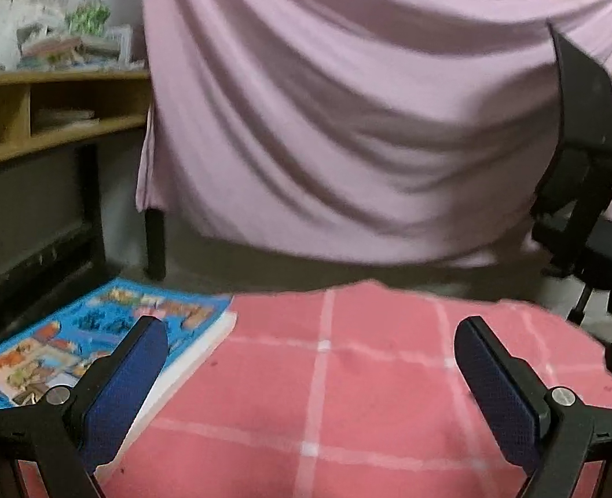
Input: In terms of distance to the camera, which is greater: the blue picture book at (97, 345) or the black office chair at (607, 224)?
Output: black office chair
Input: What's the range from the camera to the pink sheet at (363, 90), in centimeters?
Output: 84.3
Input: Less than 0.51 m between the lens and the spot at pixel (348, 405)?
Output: Yes.
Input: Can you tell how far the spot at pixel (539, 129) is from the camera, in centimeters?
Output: 84.8
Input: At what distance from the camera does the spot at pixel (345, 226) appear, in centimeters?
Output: 100.1
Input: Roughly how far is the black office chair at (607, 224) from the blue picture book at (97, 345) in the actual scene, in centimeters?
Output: 112.7
